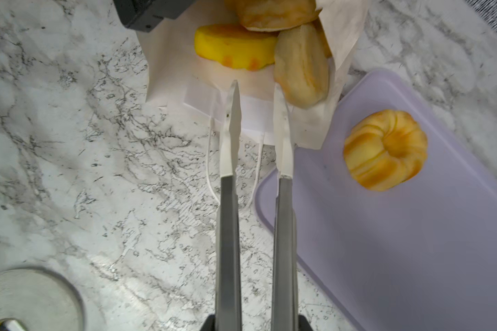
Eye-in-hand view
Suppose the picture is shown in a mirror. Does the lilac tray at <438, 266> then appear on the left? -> Yes.
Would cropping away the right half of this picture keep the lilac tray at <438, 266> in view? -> No.
